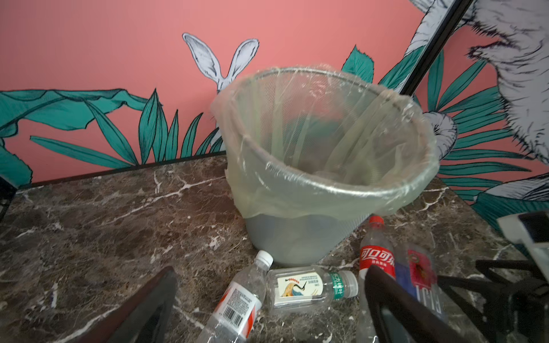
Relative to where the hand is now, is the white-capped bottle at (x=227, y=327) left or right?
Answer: left
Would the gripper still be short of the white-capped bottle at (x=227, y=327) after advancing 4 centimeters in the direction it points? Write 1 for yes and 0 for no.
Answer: 1
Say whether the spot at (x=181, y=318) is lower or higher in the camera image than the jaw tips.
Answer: lower
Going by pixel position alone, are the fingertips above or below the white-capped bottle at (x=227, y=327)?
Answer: above
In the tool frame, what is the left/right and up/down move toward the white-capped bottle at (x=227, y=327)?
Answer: 5.7 centimeters to the left; 23.0 centimeters down
